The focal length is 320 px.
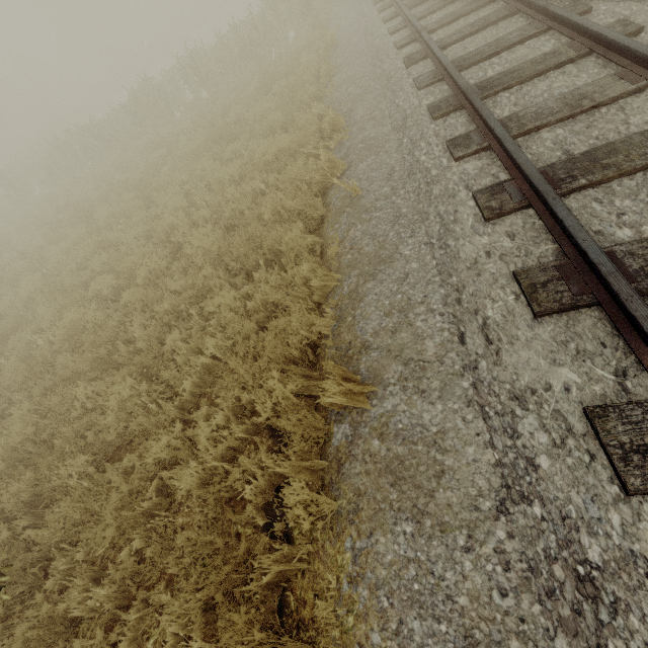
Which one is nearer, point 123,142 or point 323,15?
point 323,15

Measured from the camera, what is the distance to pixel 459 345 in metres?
2.79

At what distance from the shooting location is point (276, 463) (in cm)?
297

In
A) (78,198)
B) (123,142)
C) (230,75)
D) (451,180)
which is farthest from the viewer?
(123,142)

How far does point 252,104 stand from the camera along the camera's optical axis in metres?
10.3

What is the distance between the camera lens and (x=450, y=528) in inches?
82.7

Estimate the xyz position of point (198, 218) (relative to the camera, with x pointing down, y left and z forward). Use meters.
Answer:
(-2.36, 2.79, 7.24)

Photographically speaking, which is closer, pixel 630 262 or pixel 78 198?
pixel 630 262

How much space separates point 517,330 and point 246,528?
3042 mm

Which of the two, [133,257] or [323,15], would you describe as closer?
[133,257]

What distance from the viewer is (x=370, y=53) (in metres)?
8.02

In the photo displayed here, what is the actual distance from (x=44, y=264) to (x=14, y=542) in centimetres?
762

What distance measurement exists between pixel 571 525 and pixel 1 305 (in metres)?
11.9

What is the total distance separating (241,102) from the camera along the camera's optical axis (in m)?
10.7

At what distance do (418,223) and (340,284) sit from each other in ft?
3.84

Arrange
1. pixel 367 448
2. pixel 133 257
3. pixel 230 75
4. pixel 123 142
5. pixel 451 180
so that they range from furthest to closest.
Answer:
1. pixel 123 142
2. pixel 230 75
3. pixel 133 257
4. pixel 451 180
5. pixel 367 448

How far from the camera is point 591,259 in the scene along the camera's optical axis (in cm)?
234

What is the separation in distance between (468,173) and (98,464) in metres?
5.96

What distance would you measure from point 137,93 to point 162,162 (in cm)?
543

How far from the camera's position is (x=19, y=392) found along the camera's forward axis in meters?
5.97

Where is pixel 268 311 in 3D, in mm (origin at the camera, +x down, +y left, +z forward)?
(-184, 802, 4707)

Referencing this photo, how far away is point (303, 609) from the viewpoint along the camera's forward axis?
8.45 ft

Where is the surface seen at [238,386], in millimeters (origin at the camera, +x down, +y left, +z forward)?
(709, 974, 3689)
